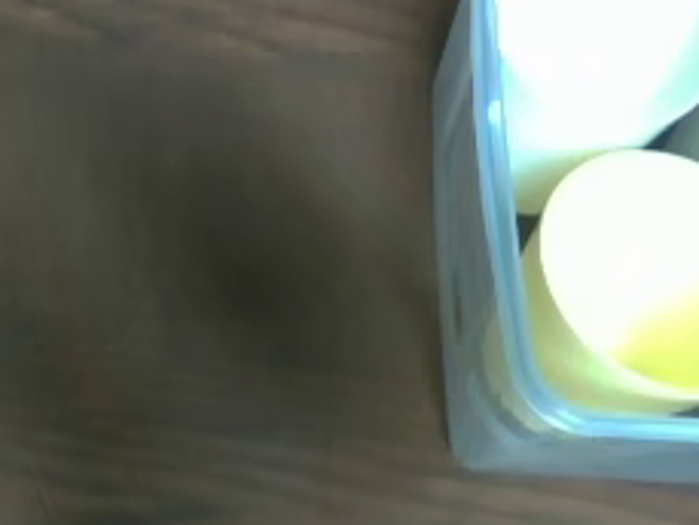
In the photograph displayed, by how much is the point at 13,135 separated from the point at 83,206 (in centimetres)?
4.0

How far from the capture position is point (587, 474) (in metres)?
0.347

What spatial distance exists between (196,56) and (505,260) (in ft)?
0.598

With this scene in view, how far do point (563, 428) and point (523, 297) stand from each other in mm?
35

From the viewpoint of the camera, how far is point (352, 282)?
36.9cm

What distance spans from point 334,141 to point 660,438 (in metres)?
0.183

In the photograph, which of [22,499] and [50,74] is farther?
[50,74]

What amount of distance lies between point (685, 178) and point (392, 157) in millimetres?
121

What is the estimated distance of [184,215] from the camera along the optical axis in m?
0.367

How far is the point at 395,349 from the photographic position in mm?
361

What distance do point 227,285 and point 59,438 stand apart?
0.081 m

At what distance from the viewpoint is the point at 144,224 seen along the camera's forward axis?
14.29 inches

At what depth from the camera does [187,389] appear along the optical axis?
1.115 feet

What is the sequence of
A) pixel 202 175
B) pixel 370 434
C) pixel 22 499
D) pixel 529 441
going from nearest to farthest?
pixel 529 441
pixel 22 499
pixel 370 434
pixel 202 175

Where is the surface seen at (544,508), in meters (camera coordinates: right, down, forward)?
(0.066, 0.085, 0.347)

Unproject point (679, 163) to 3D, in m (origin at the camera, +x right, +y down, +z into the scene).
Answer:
(0.096, -0.029, 0.308)

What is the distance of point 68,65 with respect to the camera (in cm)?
38.5

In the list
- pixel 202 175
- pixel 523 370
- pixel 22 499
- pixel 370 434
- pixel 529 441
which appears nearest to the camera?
pixel 523 370

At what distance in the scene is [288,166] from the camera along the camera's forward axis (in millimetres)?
385

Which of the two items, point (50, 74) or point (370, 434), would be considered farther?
point (50, 74)

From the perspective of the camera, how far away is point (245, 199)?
0.375m

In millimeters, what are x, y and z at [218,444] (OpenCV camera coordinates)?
(-45, 62, 334)

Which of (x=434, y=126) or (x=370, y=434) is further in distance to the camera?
(x=434, y=126)
